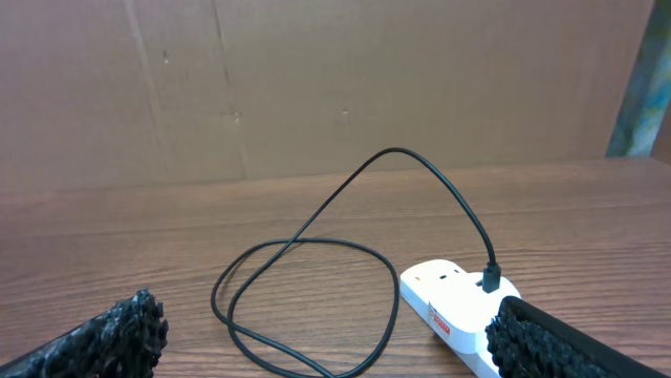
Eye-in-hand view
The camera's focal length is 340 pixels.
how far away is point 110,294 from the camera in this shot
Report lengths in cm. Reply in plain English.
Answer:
From the viewpoint of this photo, point 110,294 is 37.4 centimetres away.
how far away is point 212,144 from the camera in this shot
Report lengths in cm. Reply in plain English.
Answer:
From the viewpoint of this photo, point 212,144 is 60.7 centimetres away.
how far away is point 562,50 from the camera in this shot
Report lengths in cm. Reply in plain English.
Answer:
From the viewpoint of this photo, point 562,50 is 52.6 centimetres away.
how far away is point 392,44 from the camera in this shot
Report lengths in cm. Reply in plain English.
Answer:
From the viewpoint of this photo, point 392,44 is 53.0 centimetres away.
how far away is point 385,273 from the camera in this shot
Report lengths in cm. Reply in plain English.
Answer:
From the viewpoint of this photo, point 385,273 is 36.6 centimetres away.
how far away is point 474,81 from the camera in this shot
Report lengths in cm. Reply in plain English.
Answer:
From the viewpoint of this photo, point 474,81 is 54.9 centimetres away.
